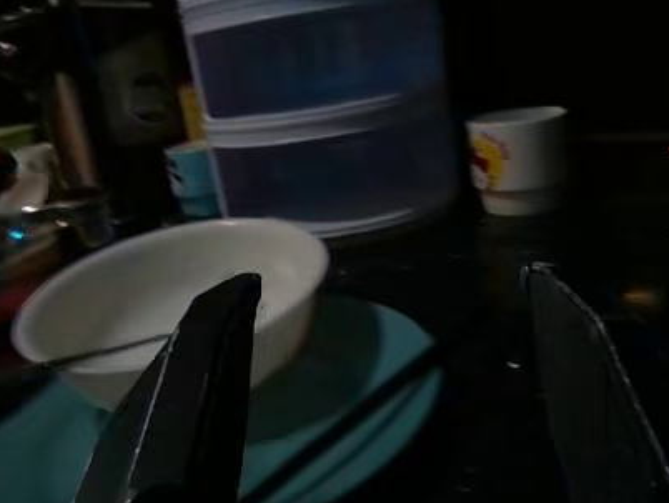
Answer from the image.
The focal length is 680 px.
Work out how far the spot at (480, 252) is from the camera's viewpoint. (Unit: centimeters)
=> 49.8 cm
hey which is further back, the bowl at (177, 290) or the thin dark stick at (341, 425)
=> The bowl
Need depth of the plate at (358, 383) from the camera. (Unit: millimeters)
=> 310 mm
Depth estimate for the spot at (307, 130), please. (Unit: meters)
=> 0.538 m
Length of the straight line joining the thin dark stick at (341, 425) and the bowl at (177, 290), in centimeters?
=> 16.2 cm
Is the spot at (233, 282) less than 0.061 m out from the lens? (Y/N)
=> N
